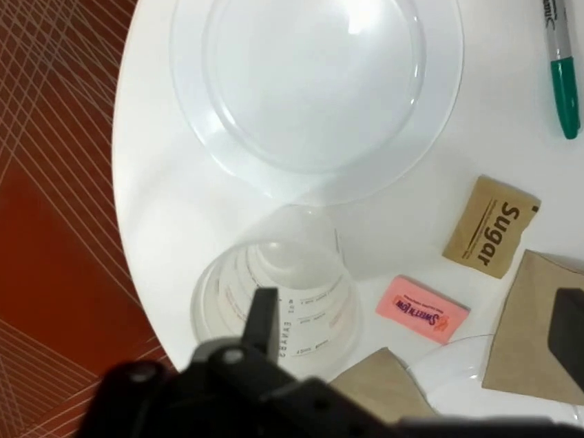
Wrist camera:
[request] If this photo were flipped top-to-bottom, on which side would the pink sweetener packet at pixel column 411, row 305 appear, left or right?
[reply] Right
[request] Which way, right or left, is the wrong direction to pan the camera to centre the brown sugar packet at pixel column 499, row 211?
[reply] Left
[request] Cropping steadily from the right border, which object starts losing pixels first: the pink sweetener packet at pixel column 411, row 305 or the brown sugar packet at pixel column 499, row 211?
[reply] The brown sugar packet
